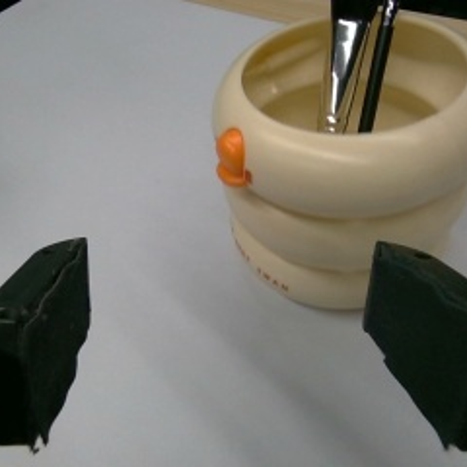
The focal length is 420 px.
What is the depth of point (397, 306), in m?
0.087
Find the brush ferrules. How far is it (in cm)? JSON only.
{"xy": [357, 61], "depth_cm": 16.8}
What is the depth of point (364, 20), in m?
0.161
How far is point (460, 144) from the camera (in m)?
0.130
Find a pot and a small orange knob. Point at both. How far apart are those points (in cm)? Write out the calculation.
Pot: at (357, 160), depth ≈ 13.1 cm
Small orange knob: at (230, 158), depth ≈ 15.0 cm
Difference across the image ≈ 3.7 cm
Depth difference = 15.0 - 13.1 = 1.9 cm
Total distance = √(difference across the image² + depth difference²) = √(3.7² + 1.9²) = 4.2 cm
